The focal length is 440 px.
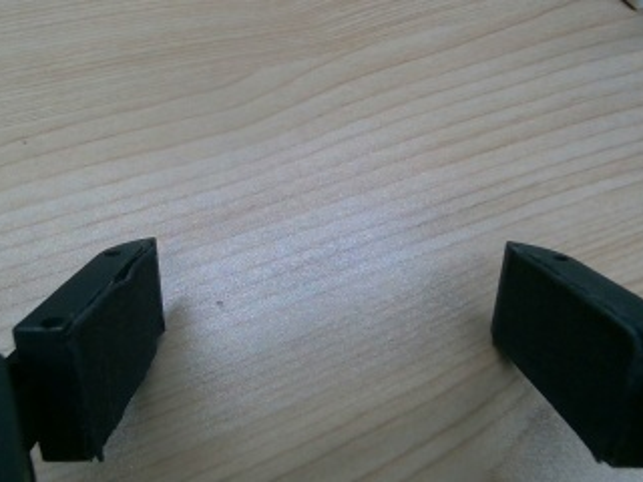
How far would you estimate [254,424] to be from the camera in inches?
3.71

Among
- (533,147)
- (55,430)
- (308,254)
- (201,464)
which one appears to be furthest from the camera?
(533,147)

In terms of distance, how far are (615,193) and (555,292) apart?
2.91 inches

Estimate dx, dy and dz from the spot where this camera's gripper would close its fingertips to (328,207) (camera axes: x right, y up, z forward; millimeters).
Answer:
(2, 17, 8)

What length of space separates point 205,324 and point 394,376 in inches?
1.82

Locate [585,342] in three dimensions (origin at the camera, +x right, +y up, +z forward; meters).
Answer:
(0.041, -0.016, 0.071)

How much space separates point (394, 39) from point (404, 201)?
69 millimetres

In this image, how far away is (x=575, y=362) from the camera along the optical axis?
0.07 metres

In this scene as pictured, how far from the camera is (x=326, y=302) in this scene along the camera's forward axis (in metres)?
0.11

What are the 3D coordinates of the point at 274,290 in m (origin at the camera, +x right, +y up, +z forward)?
(-0.012, -0.012, 0.110)

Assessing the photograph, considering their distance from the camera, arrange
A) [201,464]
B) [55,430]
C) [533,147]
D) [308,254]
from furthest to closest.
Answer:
[533,147] > [308,254] > [201,464] > [55,430]

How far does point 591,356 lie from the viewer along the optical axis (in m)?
0.07

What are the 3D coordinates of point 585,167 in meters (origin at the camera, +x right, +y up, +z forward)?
(0.078, 0.022, 0.135)

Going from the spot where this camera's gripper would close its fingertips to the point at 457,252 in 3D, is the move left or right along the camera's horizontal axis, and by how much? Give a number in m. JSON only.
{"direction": "right", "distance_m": 0.036}

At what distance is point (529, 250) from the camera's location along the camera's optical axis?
0.09m

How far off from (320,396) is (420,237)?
0.05 meters

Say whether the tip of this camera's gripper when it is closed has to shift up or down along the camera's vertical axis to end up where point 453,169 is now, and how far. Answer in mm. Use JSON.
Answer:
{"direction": "up", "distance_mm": 29}

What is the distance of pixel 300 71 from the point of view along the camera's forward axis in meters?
0.15

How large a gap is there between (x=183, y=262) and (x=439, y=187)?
7.4cm

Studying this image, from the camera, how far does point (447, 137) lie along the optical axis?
0.14 meters

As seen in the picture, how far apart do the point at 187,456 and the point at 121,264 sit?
0.147 ft

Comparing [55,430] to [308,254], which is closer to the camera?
[55,430]

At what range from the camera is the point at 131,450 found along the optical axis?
0.09 meters

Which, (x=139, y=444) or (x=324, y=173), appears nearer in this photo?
(x=139, y=444)

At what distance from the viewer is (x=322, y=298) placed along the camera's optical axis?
0.11 meters

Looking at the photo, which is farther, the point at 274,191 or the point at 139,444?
the point at 274,191

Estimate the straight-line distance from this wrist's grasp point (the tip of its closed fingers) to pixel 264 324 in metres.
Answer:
0.02
